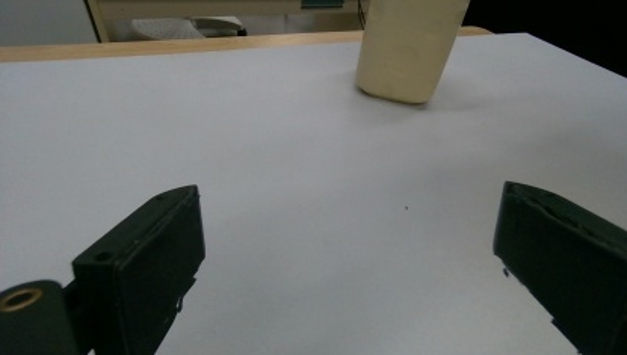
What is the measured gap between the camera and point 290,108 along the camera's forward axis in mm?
308

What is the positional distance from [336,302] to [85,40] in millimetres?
1398

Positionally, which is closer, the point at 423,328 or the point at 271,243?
the point at 423,328

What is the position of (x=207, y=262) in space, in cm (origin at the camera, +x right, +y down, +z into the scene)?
(-5.8, 4.7, 18.0)

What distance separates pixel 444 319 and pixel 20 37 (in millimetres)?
1472

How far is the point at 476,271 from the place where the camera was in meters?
0.20

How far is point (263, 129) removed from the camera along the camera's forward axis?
10.92 inches

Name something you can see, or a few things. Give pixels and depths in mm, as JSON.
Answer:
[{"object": "cup", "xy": [408, 43], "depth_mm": 291}]

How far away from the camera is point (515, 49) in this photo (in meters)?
0.52

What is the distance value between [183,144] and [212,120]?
0.127ft

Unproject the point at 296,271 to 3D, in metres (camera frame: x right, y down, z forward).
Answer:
(-0.009, 0.052, 0.182)

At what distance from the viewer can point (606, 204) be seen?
25.5cm

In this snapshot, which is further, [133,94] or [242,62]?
[242,62]

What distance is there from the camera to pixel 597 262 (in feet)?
0.19

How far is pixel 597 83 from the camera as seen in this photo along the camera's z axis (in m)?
0.44

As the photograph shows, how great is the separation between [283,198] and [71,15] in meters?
1.31

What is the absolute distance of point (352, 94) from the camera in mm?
342

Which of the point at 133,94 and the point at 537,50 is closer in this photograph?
the point at 133,94
